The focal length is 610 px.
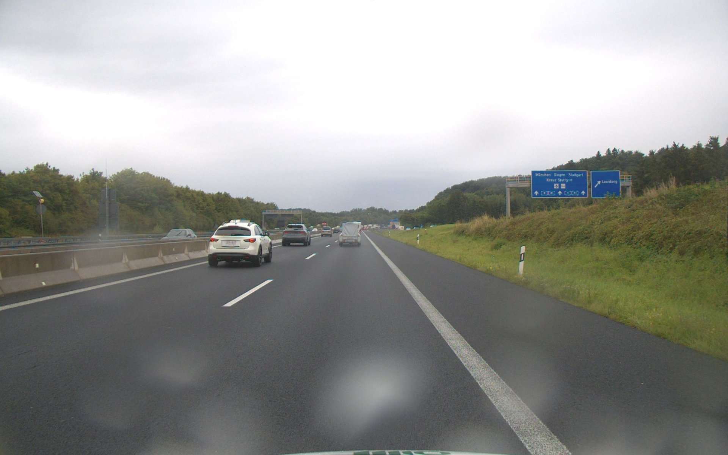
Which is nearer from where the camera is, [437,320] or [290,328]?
[290,328]

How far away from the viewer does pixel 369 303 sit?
12.7 meters

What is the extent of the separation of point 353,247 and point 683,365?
41.6m

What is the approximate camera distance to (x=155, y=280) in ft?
55.8

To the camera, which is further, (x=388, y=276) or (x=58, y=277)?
(x=388, y=276)

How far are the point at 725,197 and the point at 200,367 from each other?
16755mm

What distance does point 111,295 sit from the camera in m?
13.4

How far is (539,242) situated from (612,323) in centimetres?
2149

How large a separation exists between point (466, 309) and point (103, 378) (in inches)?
284

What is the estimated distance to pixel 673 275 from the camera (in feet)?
50.4

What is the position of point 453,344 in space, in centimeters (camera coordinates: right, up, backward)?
(110, -152, -806)

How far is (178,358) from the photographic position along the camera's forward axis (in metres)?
7.17

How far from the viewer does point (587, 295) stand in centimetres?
1296

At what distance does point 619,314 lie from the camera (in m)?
11.4

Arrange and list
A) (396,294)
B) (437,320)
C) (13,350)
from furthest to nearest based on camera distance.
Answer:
(396,294) → (437,320) → (13,350)

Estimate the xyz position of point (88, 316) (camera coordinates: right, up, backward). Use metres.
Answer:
(-4.83, -1.51, -10.49)

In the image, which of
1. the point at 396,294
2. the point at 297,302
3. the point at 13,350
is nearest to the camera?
the point at 13,350

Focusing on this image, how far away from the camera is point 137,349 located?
25.1 feet

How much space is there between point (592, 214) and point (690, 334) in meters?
19.3

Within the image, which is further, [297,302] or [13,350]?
[297,302]

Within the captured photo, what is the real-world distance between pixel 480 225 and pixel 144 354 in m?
43.7

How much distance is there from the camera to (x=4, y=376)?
20.5 feet

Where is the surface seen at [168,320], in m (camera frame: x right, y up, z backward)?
(-3.30, -1.52, -10.05)
